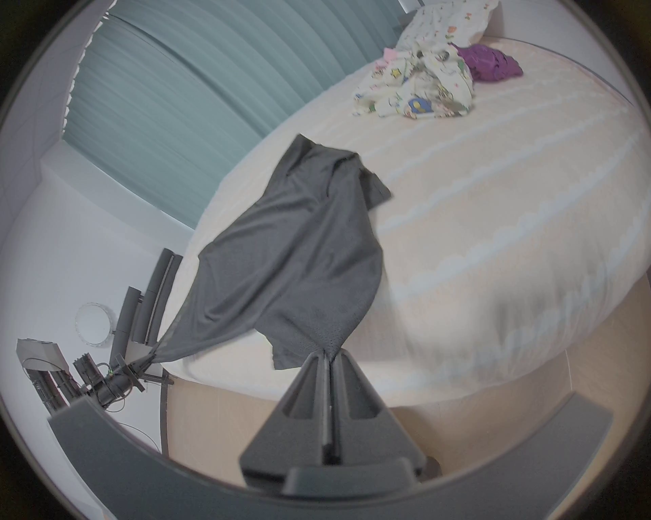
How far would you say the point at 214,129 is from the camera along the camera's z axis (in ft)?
4.017

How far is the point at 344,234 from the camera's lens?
7.41 inches

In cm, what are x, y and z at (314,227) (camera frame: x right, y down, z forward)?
(-1.4, -4.2, 22.7)

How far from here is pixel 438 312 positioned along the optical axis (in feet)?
0.406

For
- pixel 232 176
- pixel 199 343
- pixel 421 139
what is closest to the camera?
pixel 421 139

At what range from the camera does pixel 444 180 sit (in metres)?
0.167

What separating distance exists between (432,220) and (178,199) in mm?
2690

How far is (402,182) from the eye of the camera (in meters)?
0.202

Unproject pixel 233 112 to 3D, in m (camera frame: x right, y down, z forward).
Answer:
(-0.789, -1.276, 1.131)

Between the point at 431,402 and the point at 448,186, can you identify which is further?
the point at 448,186

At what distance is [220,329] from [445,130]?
1.625 ft

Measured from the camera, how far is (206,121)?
1143 millimetres

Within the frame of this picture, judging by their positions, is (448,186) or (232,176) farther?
(232,176)

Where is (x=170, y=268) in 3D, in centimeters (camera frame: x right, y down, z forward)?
(-194.0, 10.3, 175.7)

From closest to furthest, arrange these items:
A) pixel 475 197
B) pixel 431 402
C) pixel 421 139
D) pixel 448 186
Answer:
pixel 431 402, pixel 475 197, pixel 448 186, pixel 421 139

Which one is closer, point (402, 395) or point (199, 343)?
point (402, 395)

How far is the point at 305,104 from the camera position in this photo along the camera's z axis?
1160 mm

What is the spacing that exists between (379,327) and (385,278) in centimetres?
4.6

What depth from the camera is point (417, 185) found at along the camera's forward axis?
18.7 cm

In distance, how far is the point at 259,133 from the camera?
1.332 metres

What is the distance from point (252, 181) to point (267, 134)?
45.68 inches

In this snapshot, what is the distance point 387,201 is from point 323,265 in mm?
111

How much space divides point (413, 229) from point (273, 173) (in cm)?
37.5
